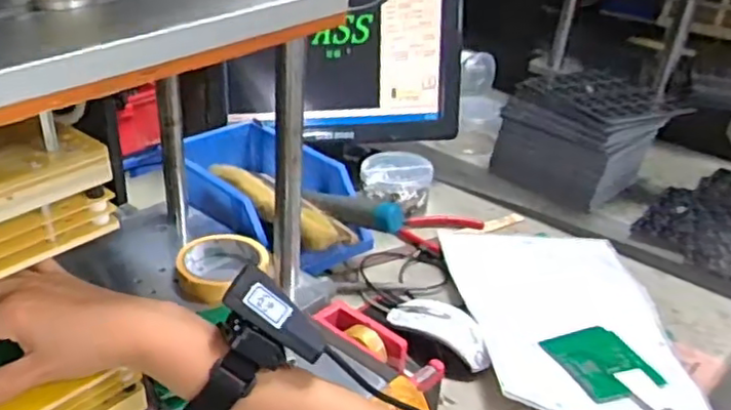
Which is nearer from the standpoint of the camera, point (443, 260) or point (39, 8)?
point (39, 8)

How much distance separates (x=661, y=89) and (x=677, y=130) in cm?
7.6

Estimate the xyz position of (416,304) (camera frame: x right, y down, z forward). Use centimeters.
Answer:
(5.2, 10.8, 74.3)

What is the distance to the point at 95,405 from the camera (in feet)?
1.406

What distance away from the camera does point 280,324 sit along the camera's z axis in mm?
400

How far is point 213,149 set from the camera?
3.054ft

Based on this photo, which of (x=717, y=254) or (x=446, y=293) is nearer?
(x=446, y=293)

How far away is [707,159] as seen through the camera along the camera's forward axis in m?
1.129

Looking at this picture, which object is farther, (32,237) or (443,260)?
(443,260)

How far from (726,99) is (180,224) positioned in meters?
0.873

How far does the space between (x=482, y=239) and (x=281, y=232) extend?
0.337m

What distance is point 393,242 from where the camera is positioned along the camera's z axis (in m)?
0.901

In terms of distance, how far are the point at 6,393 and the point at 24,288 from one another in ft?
0.215

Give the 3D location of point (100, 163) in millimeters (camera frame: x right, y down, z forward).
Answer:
(-147, -24, 367)

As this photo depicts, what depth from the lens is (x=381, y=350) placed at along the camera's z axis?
23.97 inches

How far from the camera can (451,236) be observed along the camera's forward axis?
0.889 metres

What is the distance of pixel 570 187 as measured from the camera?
1005mm

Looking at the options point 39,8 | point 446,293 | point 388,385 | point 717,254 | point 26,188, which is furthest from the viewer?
point 717,254

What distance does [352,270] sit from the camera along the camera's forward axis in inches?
32.86

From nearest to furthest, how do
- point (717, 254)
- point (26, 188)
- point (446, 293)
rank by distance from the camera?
point (26, 188), point (446, 293), point (717, 254)

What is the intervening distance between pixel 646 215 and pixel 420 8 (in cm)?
40.9

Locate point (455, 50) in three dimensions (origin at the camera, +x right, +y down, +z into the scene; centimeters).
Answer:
(11.4, -20.3, 97.6)

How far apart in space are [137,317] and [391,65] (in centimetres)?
65.3
